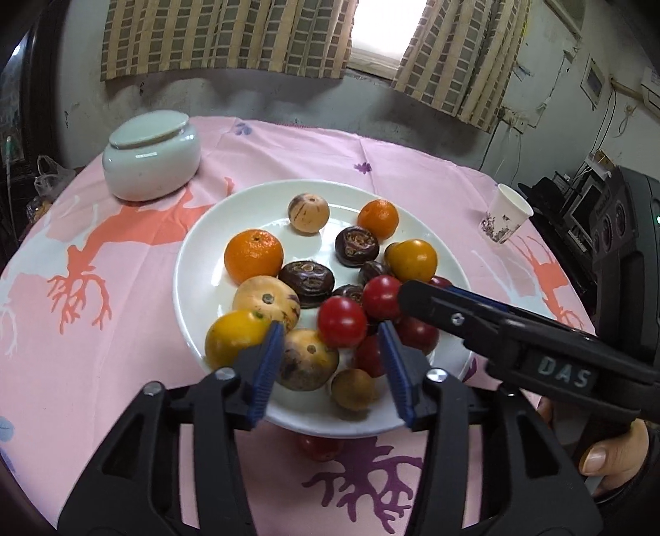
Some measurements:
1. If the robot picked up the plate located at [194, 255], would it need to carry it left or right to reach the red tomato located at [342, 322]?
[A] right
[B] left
A
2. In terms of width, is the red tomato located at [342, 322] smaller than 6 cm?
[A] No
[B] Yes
B
